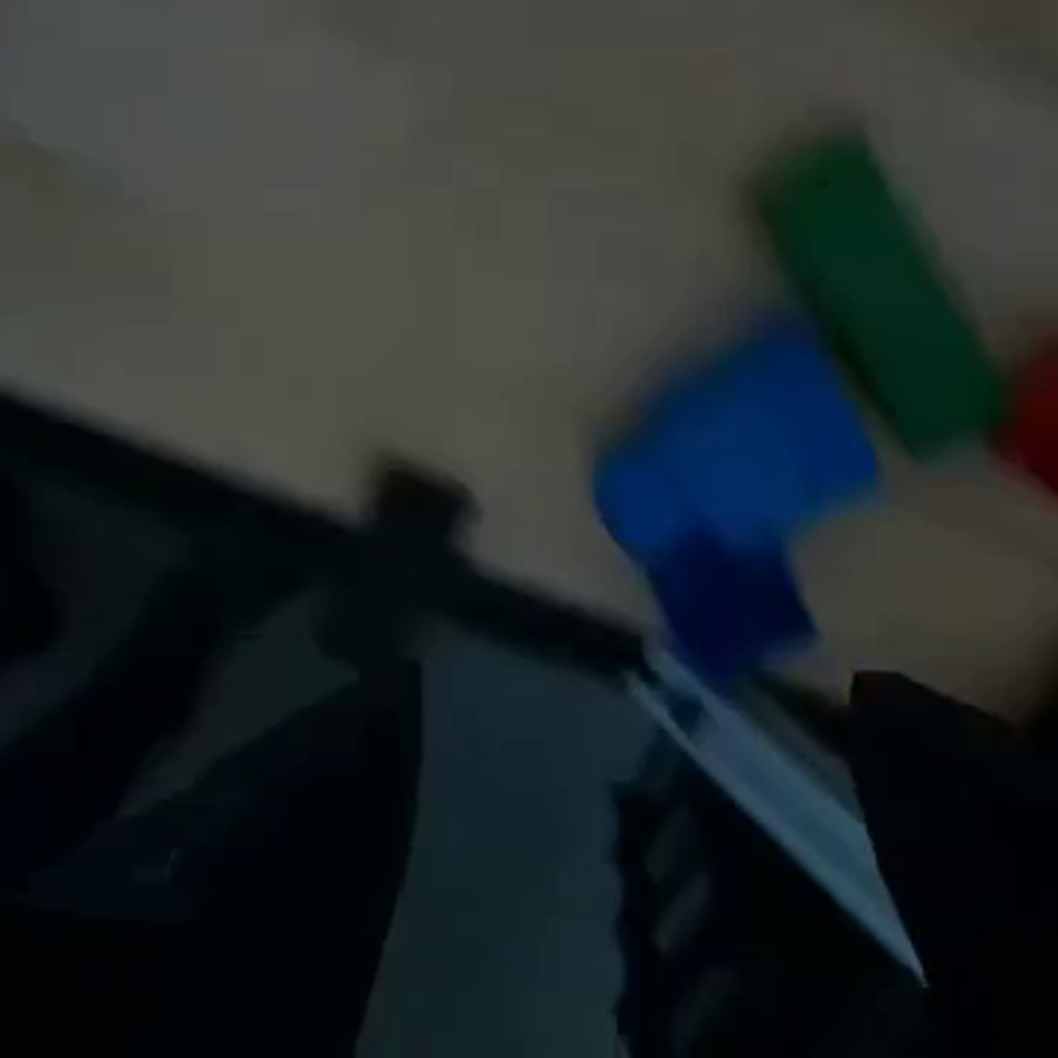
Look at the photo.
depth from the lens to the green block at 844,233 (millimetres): 195
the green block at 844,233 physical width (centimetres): 2.6
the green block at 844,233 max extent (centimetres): 7.4
